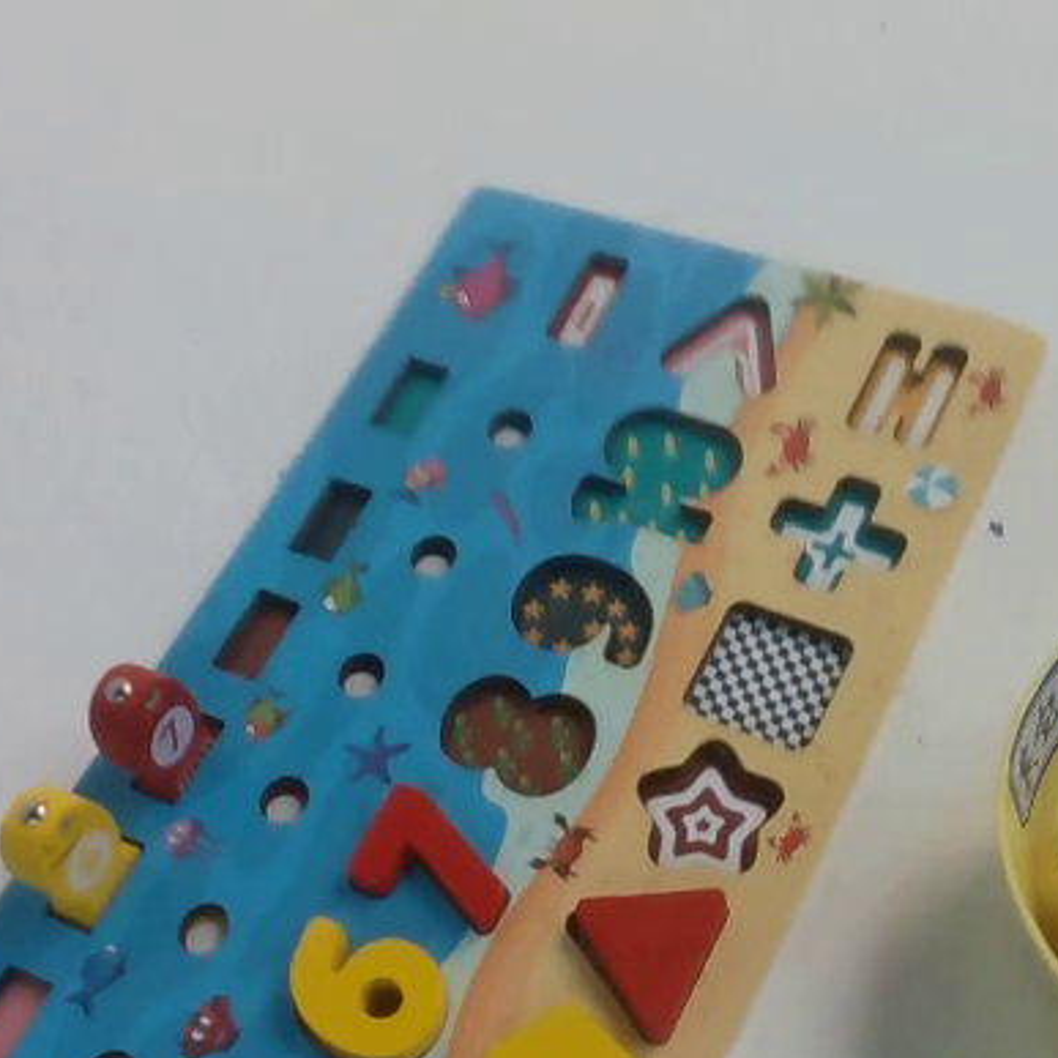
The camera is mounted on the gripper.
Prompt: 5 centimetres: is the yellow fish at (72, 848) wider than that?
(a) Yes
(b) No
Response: b

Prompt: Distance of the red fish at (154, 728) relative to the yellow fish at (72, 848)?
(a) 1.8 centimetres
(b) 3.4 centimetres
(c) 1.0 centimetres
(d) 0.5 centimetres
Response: b

